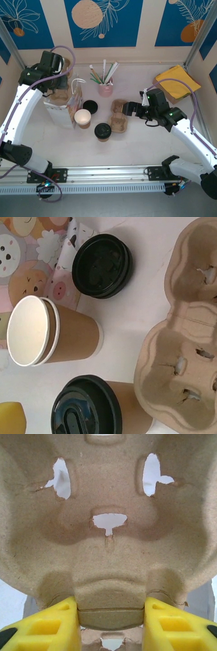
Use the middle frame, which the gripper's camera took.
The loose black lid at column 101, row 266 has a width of 9 cm.
